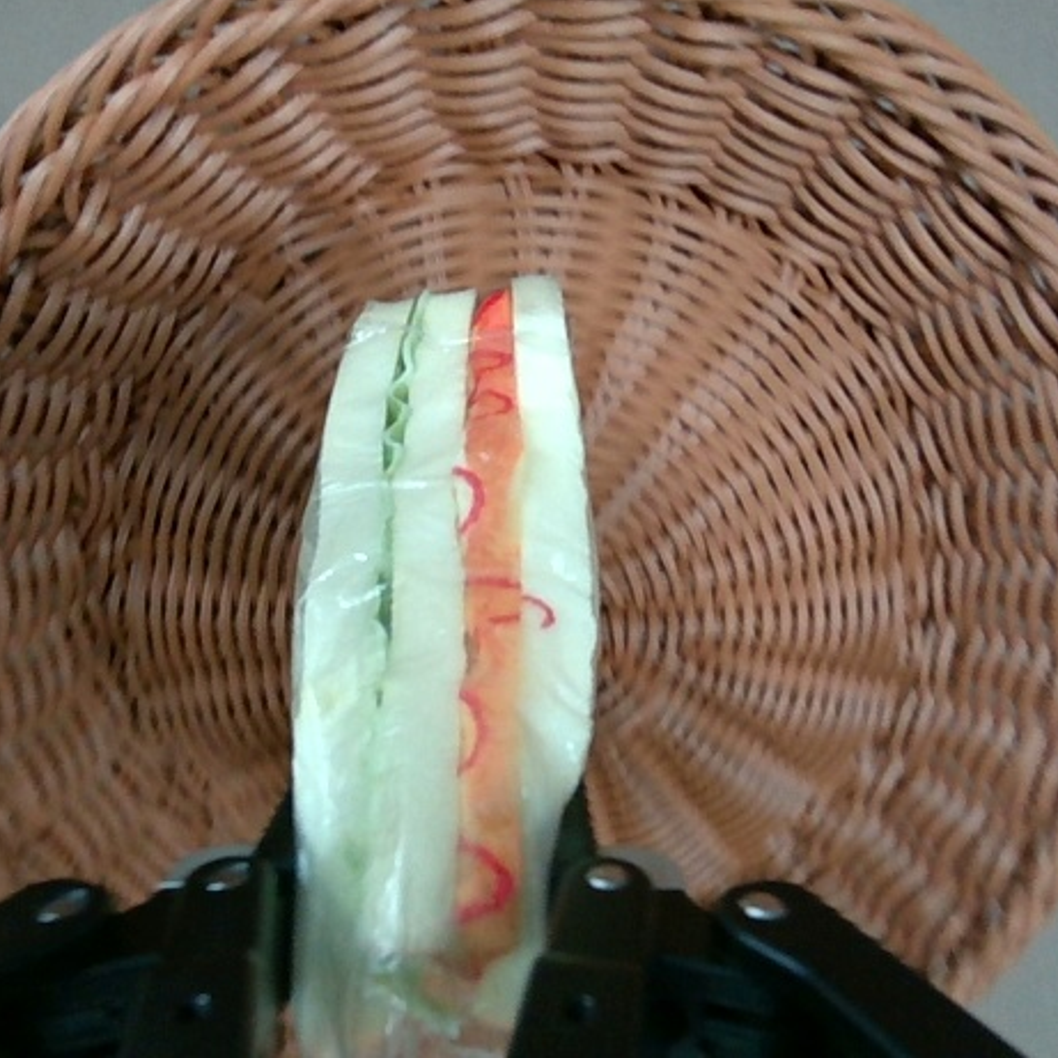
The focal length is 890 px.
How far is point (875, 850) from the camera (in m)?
0.244
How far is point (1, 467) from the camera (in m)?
0.200
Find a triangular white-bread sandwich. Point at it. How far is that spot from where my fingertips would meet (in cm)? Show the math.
Where the fingertips would meet: pixel (445, 804), depth ≈ 16.3 cm
Triangular white-bread sandwich: pixel (446, 609), depth ≈ 14.1 cm
Forward = object depth − fingertip depth = 14.1 − 16.3 = -2.2 cm
Right of the fingertips ≈ 0.2 cm
Down from the fingertips ≈ -3.8 cm
Straight-line distance = √(forward² + right² + down²) = √((-2.2)² + 0.2² + (-3.8)²) = 4.4 cm
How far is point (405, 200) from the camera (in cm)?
20.9
